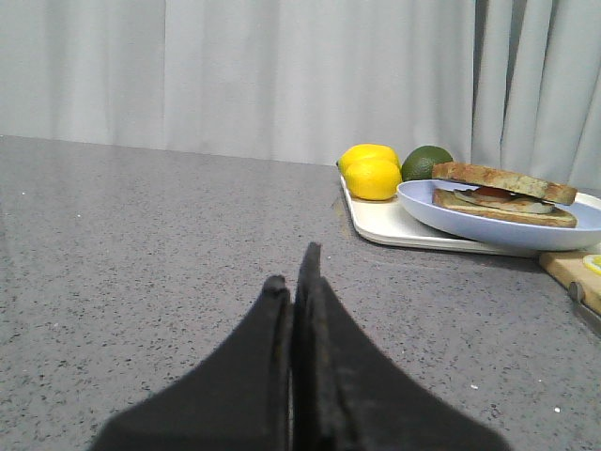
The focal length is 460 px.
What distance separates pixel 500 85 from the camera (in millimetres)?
756

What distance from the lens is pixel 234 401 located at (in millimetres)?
62

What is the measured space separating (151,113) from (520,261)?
596 mm

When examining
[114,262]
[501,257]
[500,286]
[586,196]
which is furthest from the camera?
[586,196]

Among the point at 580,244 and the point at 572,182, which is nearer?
the point at 580,244

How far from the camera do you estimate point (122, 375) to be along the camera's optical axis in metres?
0.25

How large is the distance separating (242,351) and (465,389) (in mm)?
227

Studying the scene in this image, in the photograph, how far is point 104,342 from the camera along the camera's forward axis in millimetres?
273

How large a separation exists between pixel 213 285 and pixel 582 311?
283 millimetres

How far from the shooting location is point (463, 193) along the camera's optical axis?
1.757 ft

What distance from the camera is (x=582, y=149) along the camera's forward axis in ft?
2.62

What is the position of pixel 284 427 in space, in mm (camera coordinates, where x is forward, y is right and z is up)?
(62, -2, -30)

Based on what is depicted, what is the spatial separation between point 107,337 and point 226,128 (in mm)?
542

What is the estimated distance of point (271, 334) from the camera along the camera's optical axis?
0.278 ft

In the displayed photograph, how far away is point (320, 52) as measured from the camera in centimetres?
74.0

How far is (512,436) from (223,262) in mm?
241

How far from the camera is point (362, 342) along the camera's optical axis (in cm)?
8.5

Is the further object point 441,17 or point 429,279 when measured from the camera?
point 441,17

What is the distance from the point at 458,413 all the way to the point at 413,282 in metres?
0.33

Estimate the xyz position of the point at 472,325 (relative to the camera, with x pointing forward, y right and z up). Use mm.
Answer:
(330, 122, -86)

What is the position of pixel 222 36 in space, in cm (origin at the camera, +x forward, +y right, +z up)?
(72.8, -12.5, 26.5)

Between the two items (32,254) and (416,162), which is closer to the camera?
(32,254)

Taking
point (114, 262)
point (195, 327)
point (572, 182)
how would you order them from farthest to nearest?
point (572, 182) → point (114, 262) → point (195, 327)
